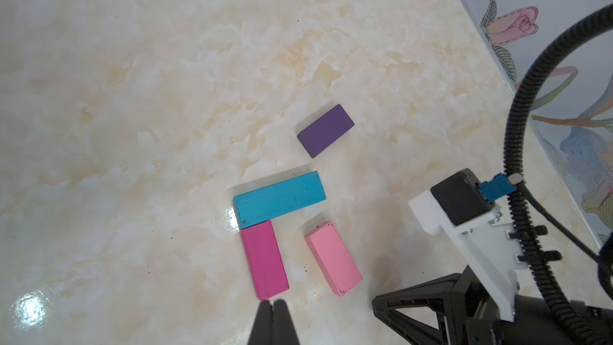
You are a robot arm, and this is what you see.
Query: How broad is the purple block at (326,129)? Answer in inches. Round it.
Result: ~1 in
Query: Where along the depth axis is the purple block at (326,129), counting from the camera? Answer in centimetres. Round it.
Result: ~28 cm
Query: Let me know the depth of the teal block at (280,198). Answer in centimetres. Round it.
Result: ~25 cm
